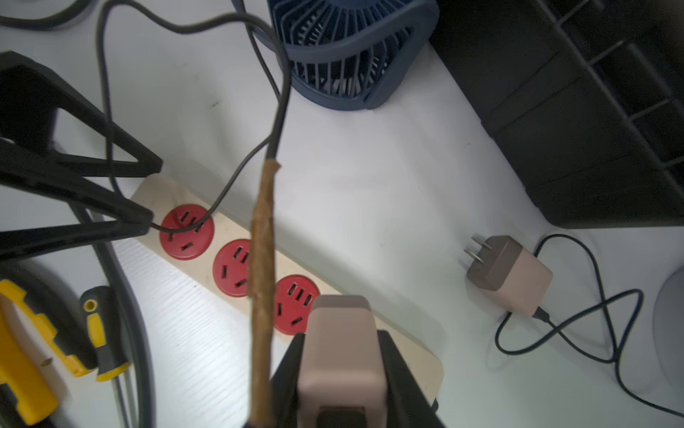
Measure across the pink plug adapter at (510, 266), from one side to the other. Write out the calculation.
Real size ~ 4.4 cm
Edges: (487, 295), (524, 249)
Apparent size = sqrt((524 - 487)**2 + (295 - 249)**2) = 59 px
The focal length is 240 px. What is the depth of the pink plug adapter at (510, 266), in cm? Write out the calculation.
Depth = focal length * real size / apparent size = 240 * 4.4 / 59 = 17.9 cm
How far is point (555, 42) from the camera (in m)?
0.143
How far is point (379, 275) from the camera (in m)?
0.205
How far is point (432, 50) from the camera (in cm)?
24.8
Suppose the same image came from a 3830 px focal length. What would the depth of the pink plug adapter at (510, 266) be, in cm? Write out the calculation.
Depth = focal length * real size / apparent size = 3830 * 4.4 / 59 = 285.6 cm
